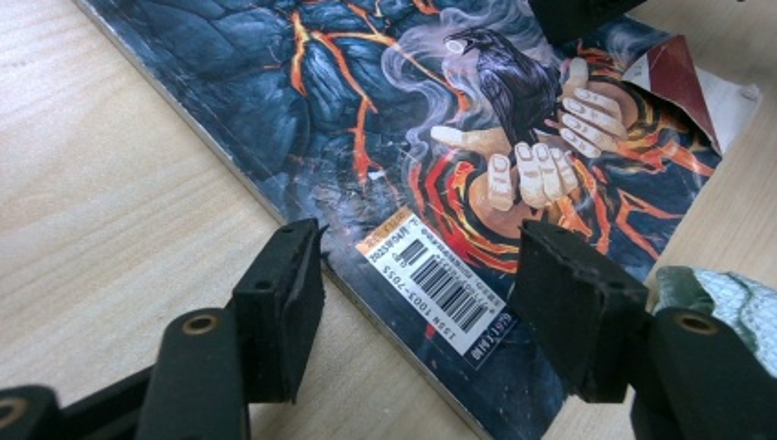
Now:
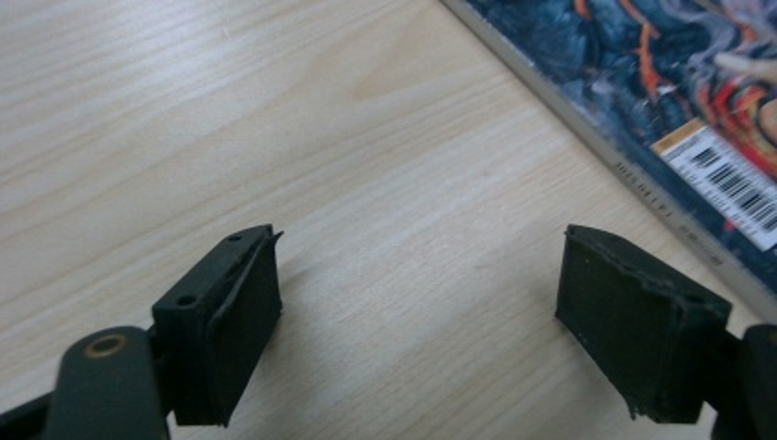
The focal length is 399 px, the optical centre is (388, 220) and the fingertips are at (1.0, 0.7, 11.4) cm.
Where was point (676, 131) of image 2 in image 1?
[383, 225]
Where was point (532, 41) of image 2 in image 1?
[234, 127]
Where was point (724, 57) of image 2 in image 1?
[439, 130]
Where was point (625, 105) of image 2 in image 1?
[332, 199]
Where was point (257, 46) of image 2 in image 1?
out of view
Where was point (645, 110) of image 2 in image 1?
[353, 203]
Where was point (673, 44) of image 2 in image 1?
[390, 119]
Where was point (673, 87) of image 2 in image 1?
[384, 171]
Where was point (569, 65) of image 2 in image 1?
[273, 155]
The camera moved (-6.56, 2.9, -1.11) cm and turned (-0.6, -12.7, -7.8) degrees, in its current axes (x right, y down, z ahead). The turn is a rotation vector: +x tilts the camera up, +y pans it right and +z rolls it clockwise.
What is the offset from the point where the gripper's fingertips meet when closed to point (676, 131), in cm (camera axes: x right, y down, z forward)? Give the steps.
Match in image 1: (383, 225)
Lens distortion: small
With the camera's turn undone = (383, 225) rotated by (0.6, 12.7, 7.8) degrees = (472, 226)
Shift in x = 472 - 676 = -204 px
Pixels from centre = 472 - 388 = 84 px
Depth = (focal length * move right - pixels from centre * move ahead) / shift = (399 * (-6.56) - 84 * (-1.11)) / (-204) = (-2617.44 - (-93.24)) / (-204) = -2524.2 / (-204) = 12.4 cm
Right of the camera = (x - centre x) * depth / focal length = (676 - 388) * 12.4 / 399 = 9.0 cm
Down from the camera = (y - centre y) * depth / focal length = (131 - 220) * 12.4 / 399 = -2.8 cm
From the fingertips = (right, down, depth) - fingertips = (9.0, -2.8, 12.4) - (1.0, 0.7, 11.4) = (8.0, -3.5, 1.0) cm
Between the fingers? no
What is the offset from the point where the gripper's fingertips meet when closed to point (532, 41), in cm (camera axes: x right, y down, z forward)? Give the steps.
Match in image 1: (234, 127)
Lens distortion: small
With the camera's turn undone = (234, 127) rotated by (0.6, 12.7, 7.8) degrees = (342, 114)
Shift in x = 342 - 532 = -190 px
Pixels from centre = 342 - 388 = -46 px
Depth = (focal length * move right - pixels from centre * move ahead) / shift = (399 * (-6.56) - (-46) * (-1.11)) / (-190) = (-2617.44 - 51.06) / (-190) = -2668.5 / (-190) = 14.0 cm
Right of the camera = (x - centre x) * depth / focal length = (532 - 388) * 14.0 / 399 = 5.1 cm
Down from the camera = (y - centre y) * depth / focal length = (41 - 220) * 14.0 / 399 = -6.3 cm
From the fingertips = (right, down, depth) - fingertips = (5.1, -6.3, 14.0) - (1.0, 0.7, 11.4) = (4.1, -7.0, 2.6) cm
Between the fingers? no
